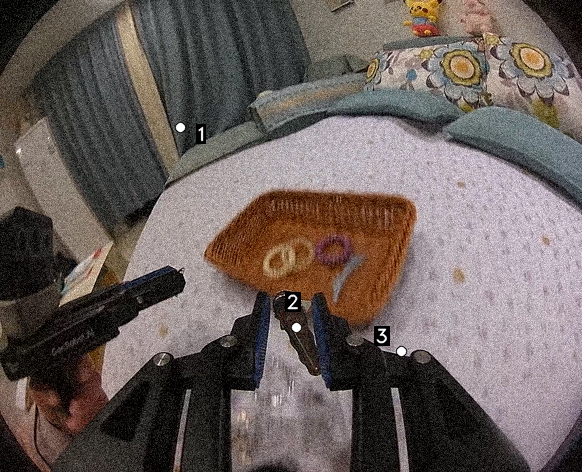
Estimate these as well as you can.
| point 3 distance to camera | 0.192 meters |
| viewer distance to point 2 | 0.112 meters |
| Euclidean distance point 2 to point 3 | 0.154 meters |
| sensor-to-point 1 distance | 1.717 meters |
